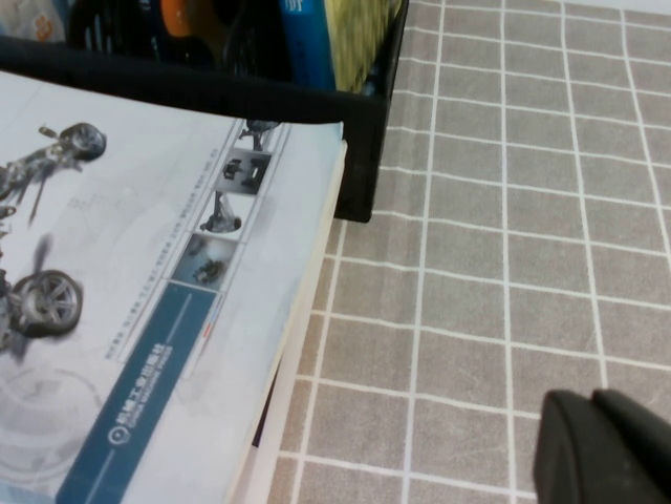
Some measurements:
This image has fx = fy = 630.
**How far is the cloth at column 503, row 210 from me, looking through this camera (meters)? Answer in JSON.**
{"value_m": 0.403}

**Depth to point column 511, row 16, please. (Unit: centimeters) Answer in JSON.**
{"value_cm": 53.1}

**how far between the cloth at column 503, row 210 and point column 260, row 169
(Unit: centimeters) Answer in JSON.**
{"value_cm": 17.6}

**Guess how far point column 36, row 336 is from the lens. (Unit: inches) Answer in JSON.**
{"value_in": 9.7}

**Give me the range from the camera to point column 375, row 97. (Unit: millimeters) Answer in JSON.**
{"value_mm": 317}

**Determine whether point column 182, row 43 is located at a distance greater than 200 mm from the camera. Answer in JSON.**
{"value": true}

